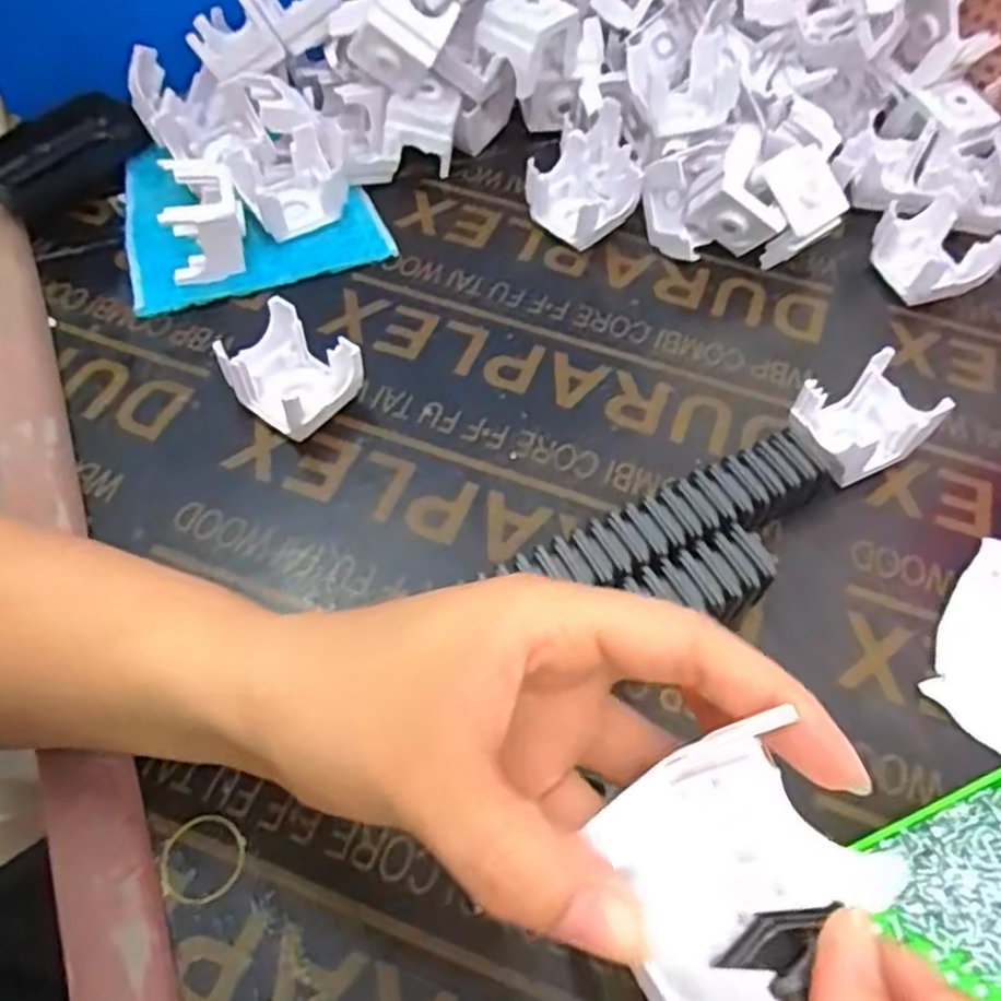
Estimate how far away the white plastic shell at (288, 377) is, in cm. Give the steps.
Endpoints: (269, 298), (356, 396)
Real size ≈ 6.4 cm
Apparent size = √((356 - 269)² + (396 - 298)²) = 131 px
Focal length ≈ 780 px
Depth = focal length × real size / apparent size = 780 × 6.4 / 131 = 38.1 cm
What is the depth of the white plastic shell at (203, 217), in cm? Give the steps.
Endpoints: (201, 158), (201, 284)
Real size ≈ 7.0 cm
Apparent size = 284 - 158 = 126 px
Depth = focal length × real size / apparent size = 780 × 7.0 / 126 = 43.3 cm
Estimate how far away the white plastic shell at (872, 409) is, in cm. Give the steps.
Endpoints: (843, 488), (947, 397)
Real size ≈ 6.8 cm
Apparent size = √((947 - 843)² + (488 - 397)²) = 138 px
Depth = focal length × real size / apparent size = 780 × 6.8 / 138 = 38.4 cm
